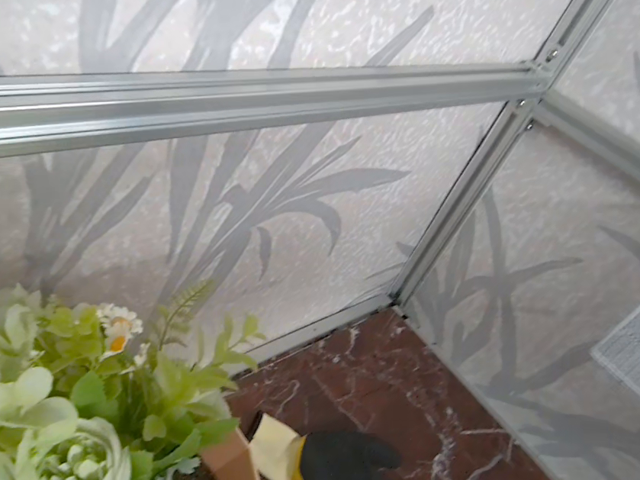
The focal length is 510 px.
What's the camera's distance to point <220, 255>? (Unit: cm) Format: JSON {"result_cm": 54.5}
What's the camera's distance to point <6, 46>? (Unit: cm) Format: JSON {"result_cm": 26.8}
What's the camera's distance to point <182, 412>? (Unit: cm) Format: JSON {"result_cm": 27.2}
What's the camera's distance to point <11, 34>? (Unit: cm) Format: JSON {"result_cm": 26.6}
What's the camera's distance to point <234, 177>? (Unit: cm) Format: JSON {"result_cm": 48.1}
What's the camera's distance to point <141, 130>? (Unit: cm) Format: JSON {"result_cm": 32.0}
